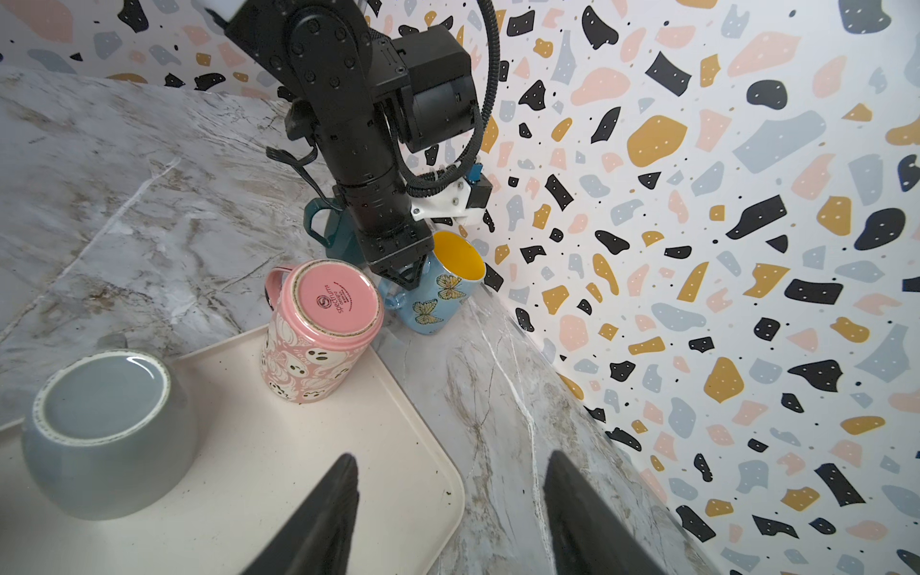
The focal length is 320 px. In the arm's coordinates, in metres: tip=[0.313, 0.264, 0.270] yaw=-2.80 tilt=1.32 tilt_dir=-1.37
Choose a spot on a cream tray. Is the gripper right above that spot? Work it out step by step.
Cream tray: at (250, 473)
Where the gripper would land: below the picture
Error right in the picture ≈ -0.051 m
Error up in the picture ≈ 0.063 m
Picture right, in the arm's axes = (cos(yaw), sin(yaw)) = (cos(-2.80), sin(-2.80)) = (-0.942, -0.335)
Picture up, in the arm's axes = (-sin(yaw), cos(yaw)) = (0.335, -0.942)
Move = error right * picture right + error up * picture up = -0.051 * (-0.942, -0.335) + 0.063 * (0.335, -0.942) = (0.069, -0.042) m
New position = tip + move = (0.313, 0.264) + (0.069, -0.042) = (0.382, 0.222) m
Length of the move = sqrt(0.069^2 + (-0.042)^2) = 0.081 m
Lined up (within 0.02 m)? 0.081 >= 0.02, so no
